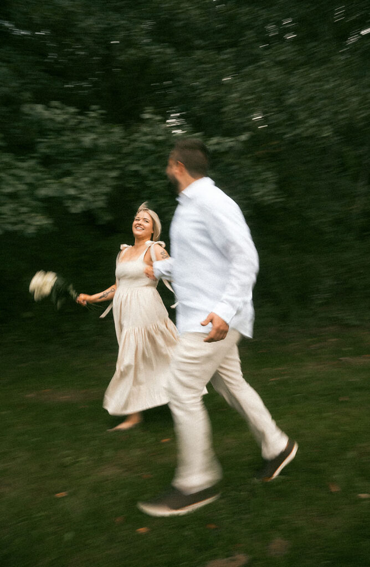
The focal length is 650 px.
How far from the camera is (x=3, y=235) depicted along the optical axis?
992 cm

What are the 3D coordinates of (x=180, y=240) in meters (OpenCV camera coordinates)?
(-0.02, -0.25, 3.73)

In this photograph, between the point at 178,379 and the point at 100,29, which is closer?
the point at 178,379

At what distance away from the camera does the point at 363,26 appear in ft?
30.3

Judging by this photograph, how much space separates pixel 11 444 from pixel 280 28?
21.7 feet

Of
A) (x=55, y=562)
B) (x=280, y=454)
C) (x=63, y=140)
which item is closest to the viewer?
(x=55, y=562)

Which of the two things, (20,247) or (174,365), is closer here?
(174,365)

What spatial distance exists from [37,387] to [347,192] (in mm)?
5995

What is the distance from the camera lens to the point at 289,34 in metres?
9.05

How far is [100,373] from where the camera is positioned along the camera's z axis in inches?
336

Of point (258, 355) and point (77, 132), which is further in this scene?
point (258, 355)

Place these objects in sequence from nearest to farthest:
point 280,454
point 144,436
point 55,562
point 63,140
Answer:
point 55,562 < point 280,454 < point 144,436 < point 63,140

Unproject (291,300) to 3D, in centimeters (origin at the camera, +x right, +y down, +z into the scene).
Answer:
(182, 29, 1107)

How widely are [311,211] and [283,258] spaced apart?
3.19 feet

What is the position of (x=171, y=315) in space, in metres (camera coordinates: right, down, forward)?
(-0.23, 0.55, 11.10)

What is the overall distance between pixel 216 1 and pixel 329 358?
5075mm

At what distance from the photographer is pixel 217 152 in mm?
8570

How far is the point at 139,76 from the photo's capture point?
30.7 ft

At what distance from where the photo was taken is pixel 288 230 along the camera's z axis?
1116cm

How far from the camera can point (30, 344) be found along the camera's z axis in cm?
1034

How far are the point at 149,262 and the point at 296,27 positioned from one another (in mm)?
5091

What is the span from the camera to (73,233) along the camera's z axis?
35.2 ft

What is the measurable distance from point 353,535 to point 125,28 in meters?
7.23
